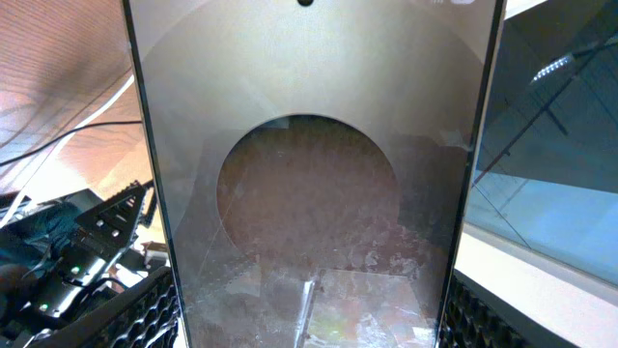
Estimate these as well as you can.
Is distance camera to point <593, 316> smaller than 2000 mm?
yes
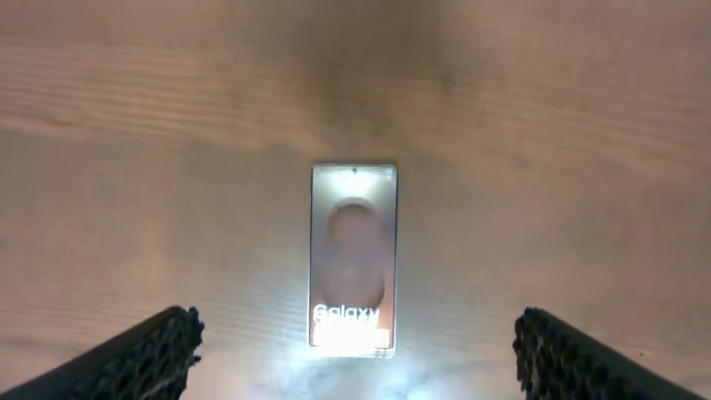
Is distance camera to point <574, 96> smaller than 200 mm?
no
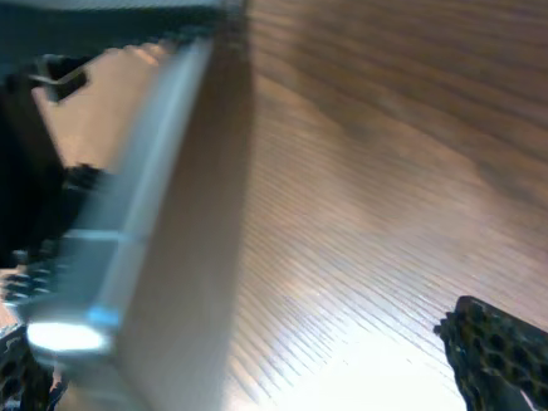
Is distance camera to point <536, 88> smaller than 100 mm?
no
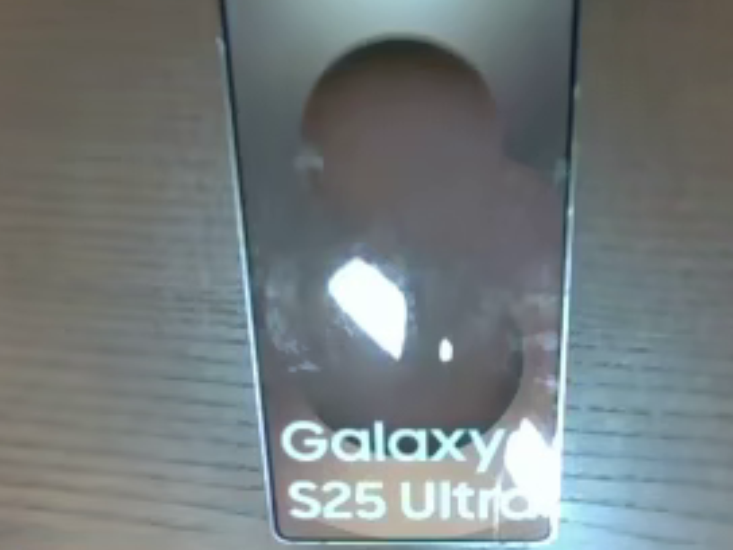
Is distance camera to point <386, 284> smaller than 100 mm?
no
